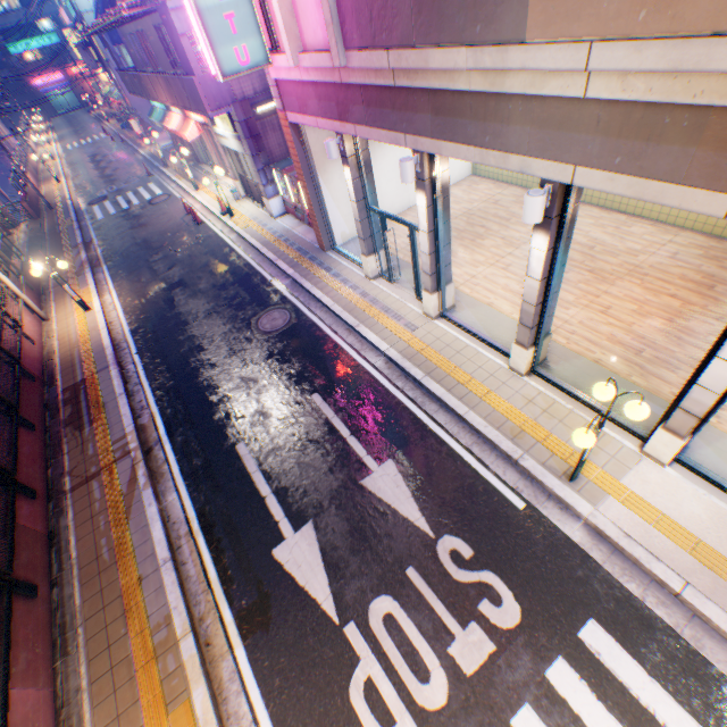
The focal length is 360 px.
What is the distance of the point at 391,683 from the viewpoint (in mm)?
5266

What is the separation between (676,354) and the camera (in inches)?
307

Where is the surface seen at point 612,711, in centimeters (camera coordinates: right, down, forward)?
(320, 447, 467)

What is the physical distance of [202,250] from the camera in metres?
16.2

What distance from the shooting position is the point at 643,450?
648cm

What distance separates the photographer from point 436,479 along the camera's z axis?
7.16m

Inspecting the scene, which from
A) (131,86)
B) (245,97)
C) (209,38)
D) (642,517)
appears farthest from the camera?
(131,86)

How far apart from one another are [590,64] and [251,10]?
26.1 feet

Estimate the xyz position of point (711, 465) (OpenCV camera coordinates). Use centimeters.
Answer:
(595, 174, 621)

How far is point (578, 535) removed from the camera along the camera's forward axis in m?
6.05

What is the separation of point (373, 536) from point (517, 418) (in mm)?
3711

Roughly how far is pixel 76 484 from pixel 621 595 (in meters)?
11.0

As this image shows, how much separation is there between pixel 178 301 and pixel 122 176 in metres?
21.8

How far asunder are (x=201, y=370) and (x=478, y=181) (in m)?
13.2

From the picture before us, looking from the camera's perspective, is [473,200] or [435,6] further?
[473,200]

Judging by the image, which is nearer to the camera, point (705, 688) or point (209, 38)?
point (705, 688)

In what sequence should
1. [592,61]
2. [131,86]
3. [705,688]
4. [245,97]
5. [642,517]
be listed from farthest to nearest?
[131,86]
[245,97]
[642,517]
[705,688]
[592,61]

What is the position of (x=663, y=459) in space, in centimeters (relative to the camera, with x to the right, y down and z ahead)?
(515, 165, 623)

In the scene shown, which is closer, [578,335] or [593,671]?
[593,671]

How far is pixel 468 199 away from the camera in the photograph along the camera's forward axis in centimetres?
1430

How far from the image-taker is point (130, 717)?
541 cm

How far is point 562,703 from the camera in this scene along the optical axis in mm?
4805

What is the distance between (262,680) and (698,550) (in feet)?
22.6
